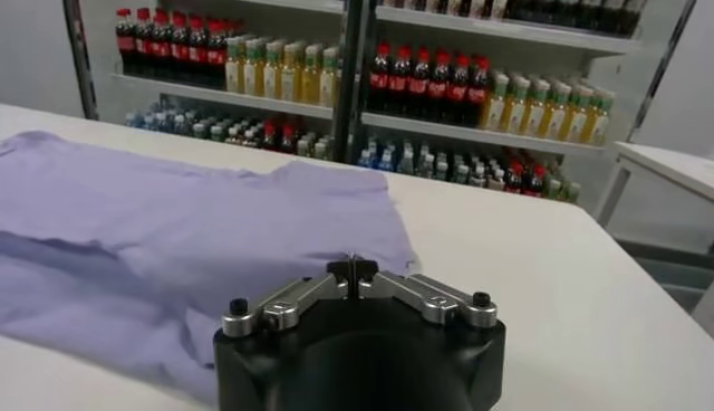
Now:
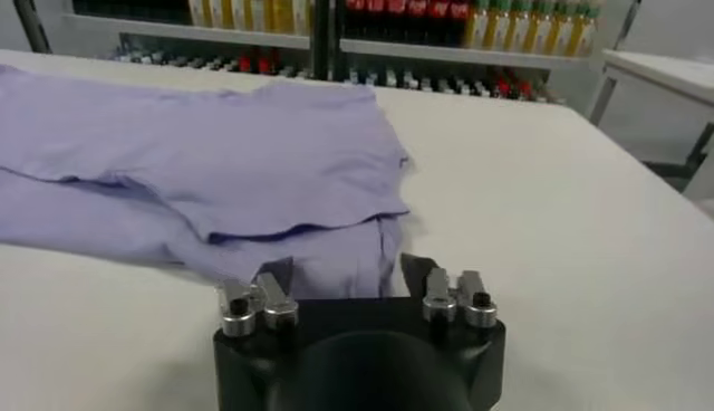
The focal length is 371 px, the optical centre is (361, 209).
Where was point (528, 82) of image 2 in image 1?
[542, 163]
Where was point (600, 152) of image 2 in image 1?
[610, 260]
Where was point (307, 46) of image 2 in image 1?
[330, 116]
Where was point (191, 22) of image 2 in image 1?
[225, 88]
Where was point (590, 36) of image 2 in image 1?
[604, 126]
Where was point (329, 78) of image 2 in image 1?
[348, 148]
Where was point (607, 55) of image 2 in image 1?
[620, 147]
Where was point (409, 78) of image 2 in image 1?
[426, 152]
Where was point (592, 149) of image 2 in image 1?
[602, 256]
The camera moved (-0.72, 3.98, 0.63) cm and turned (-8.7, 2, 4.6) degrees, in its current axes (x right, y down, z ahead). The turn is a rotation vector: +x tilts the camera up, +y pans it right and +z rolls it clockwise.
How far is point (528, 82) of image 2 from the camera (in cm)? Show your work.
In image 1: (542, 163)
Lens distortion: small
Corrected for the turn = (542, 163) rotated by (8.7, -2, -4.6) degrees = (525, 91)
Disparity in y = 91 − 82 = 9 px, too small to triangulate
Depth by eye ≈ 150.7 cm
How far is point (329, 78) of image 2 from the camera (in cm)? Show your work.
In image 1: (348, 148)
Lens distortion: small
Corrected for the turn = (348, 148) rotated by (8.7, -2, -4.6) degrees = (327, 90)
Disparity in y = 90 − 78 = 12 px
Pixels from centre = 90 − 209 = -119 px
Depth = (focal length × move down − pixels from centre × move ahead) / disparity = (371 × 3.98 − (-119) × 0.63) / 12 = (1476.58 − (-74.97)) / 12 = 1551.55 / 12 = 129.3 cm
